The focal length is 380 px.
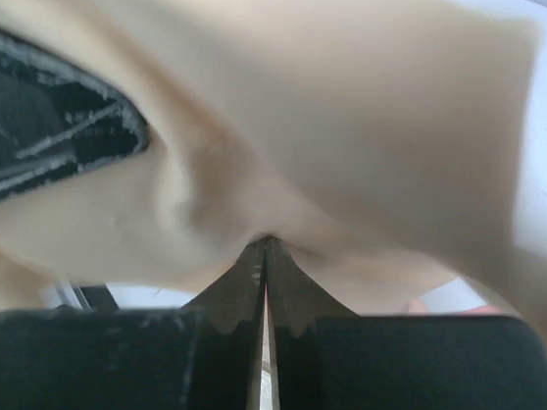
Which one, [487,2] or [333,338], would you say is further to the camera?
[487,2]

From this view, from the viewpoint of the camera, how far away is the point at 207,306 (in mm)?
81

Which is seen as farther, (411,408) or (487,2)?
(487,2)

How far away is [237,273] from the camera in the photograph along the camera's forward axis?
0.103 meters

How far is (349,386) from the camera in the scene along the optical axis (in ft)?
0.099

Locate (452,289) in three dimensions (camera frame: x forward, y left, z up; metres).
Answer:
(0.397, -0.185, -0.088)

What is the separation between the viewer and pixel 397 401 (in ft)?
0.097

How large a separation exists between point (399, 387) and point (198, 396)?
0.057 feet

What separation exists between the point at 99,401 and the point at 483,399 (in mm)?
30

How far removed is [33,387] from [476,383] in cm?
3.5

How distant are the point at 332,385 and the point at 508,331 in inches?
0.63

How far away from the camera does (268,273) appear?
0.107 meters

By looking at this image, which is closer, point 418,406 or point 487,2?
point 418,406

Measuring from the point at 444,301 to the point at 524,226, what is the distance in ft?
0.400

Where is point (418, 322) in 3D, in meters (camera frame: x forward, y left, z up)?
(0.034, -0.013, -0.010)

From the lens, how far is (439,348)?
1.26 inches

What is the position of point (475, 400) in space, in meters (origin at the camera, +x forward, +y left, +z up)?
(0.030, -0.016, -0.015)

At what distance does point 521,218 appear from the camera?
412mm

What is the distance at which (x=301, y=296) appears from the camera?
0.286 ft

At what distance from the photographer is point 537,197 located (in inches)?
16.48
